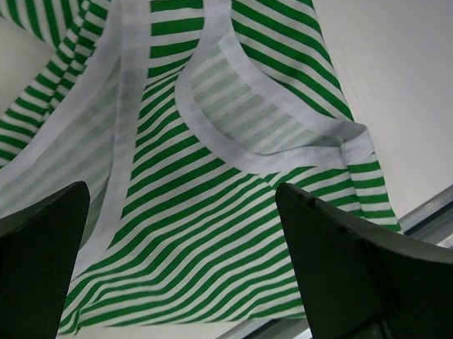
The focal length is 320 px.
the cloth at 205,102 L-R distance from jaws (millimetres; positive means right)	+11
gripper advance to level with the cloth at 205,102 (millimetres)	64
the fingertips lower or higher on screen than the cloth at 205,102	lower
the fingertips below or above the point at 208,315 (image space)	above
